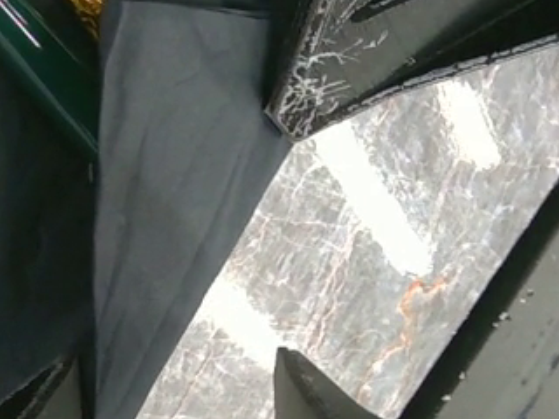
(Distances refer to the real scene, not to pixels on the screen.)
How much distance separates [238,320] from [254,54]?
74 mm

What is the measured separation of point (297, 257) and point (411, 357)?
0.271ft

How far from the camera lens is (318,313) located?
0.22m

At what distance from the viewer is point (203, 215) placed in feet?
0.57

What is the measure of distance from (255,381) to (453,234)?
0.10m

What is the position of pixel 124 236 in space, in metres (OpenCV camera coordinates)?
(-0.034, 0.006, 0.150)

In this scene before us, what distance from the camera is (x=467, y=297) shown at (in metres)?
0.28

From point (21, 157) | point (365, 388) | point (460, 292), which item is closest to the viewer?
point (21, 157)

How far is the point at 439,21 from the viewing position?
165 millimetres

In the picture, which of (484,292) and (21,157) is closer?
(21,157)

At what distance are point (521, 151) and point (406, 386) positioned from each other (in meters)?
0.10

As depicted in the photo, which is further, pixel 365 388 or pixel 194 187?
pixel 365 388

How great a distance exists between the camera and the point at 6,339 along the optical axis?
0.15 meters

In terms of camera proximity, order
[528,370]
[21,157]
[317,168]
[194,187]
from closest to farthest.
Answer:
[21,157], [194,187], [317,168], [528,370]

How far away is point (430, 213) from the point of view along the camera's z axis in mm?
252

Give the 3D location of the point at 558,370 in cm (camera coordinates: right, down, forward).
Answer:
(13.6, 8.0, 35.1)

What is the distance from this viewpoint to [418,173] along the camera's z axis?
9.54 inches

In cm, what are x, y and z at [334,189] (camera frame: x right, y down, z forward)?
(1.6, -0.6, 21.5)

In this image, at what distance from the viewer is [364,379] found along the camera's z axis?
249mm

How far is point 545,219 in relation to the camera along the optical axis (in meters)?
0.32

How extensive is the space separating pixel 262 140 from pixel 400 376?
12.4 cm

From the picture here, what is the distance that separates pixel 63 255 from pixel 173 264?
0.03 metres

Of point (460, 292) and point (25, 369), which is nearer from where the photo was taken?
point (25, 369)
